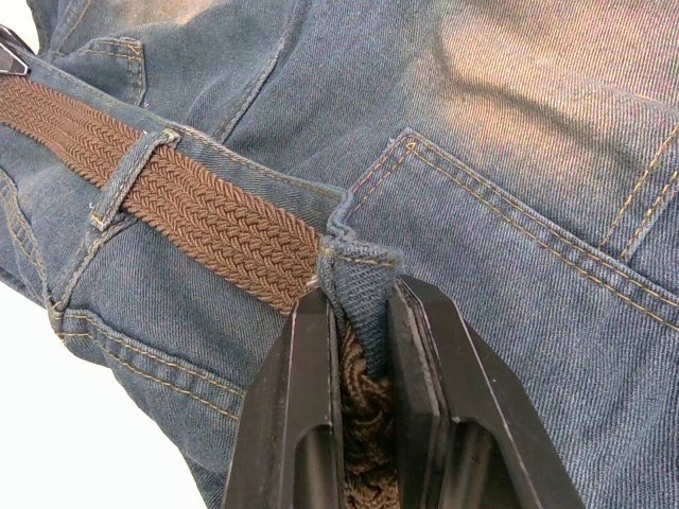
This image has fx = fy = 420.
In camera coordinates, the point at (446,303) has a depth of 2.9 in.
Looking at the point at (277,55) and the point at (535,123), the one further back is the point at (277,55).
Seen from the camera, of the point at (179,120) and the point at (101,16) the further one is the point at (101,16).
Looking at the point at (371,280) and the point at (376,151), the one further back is the point at (376,151).
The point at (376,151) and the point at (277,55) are 2.5 in apart.
